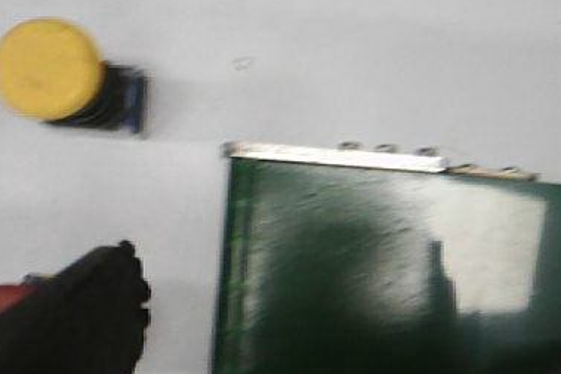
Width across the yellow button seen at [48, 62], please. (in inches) 1.4 in
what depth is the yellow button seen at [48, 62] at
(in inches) 10.0 in
